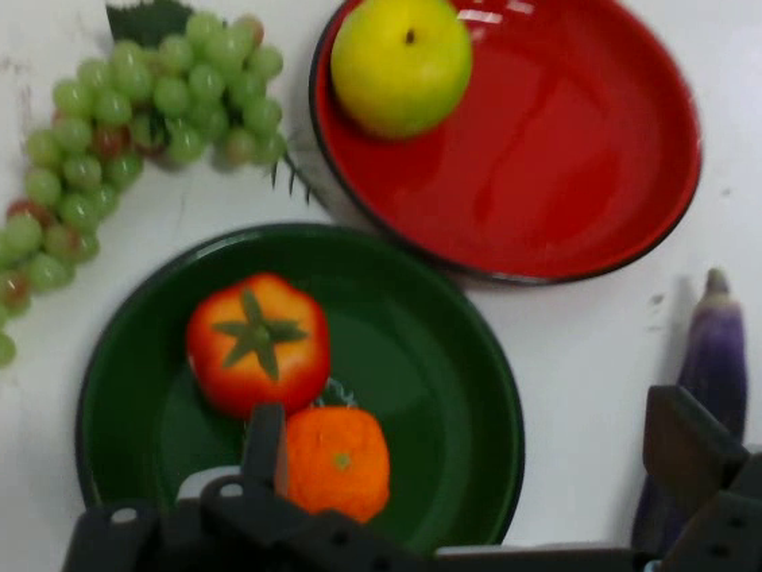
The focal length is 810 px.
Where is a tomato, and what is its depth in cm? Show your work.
Location: (256, 336)
Edges: (197, 379), (325, 319)
Span in pixels = √((325 − 197)² + (379 − 319)²) = 141 px
Physical span ≈ 6.8 cm
Depth = focal length × physical span ÷ span in pixels = 810 × 6.8 ÷ 141 = 39.1 cm
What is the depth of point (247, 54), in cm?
46.2
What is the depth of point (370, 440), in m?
0.383
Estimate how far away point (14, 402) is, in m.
0.418
